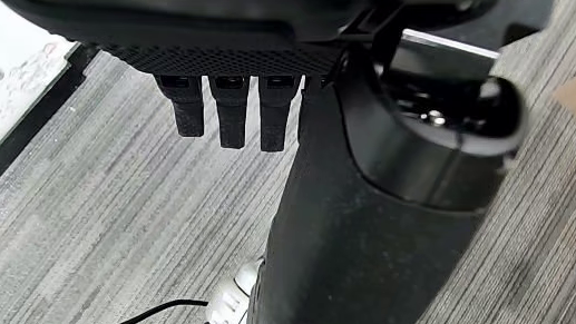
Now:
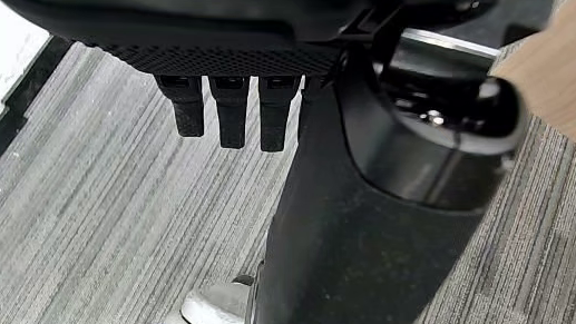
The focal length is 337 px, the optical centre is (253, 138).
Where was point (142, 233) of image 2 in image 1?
[180, 199]
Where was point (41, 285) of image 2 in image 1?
[85, 233]
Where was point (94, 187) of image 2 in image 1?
[141, 150]
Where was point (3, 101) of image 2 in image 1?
[66, 58]
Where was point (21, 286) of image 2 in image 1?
[67, 231]
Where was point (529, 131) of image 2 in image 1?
out of view
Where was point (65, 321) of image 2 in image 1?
[103, 268]
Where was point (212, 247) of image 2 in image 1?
[244, 222]
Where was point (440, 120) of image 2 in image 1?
on the gripper
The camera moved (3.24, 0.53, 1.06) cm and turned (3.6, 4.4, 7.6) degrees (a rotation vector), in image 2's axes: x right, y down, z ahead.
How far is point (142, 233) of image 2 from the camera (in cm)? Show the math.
In image 1: (180, 199)
Lens distortion: small
With the camera's turn undone = (180, 199) rotated by (-3.6, -4.4, -7.6) degrees = (162, 234)
Shift in x = 162 − 142 = 20 px
Pixels from centre = 162 − 253 = -91 px
Depth = (focal length × move right − pixels from centre × move ahead) / shift = (337 × 3.24 − (-91) × 1.06) / 20 = (1091.88 − (-96.46)) / 20 = 1188.34 / 20 = 59.4 cm
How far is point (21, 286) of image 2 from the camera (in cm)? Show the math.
In image 1: (67, 231)
Lens distortion: small
With the camera's turn undone = (67, 231) rotated by (-3.6, -4.4, -7.6) degrees = (44, 287)
Shift in x = 44 − 21 = 23 px
Pixels from centre = 44 − 253 = -209 px
Depth = (focal length × move right − pixels from centre × move ahead) / shift = (337 × 3.24 − (-209) × 1.06) / 23 = (1091.88 − (-221.54)) / 23 = 1313.42 / 23 = 57.1 cm
